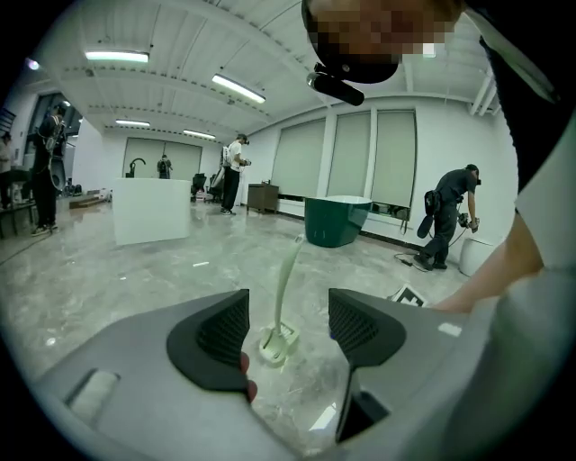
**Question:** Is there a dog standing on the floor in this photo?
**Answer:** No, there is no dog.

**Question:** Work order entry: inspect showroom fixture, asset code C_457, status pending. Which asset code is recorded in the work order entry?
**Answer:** The recorded asset code is C_457.

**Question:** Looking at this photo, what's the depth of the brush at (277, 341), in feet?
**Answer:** ~1.1 feet.

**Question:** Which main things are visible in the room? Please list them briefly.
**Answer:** People, a green tub, a white block-shaped unit, a wooden cabinet, windows, ceiling lights and gripper jaws.

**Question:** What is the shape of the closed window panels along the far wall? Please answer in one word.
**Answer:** Rectangular

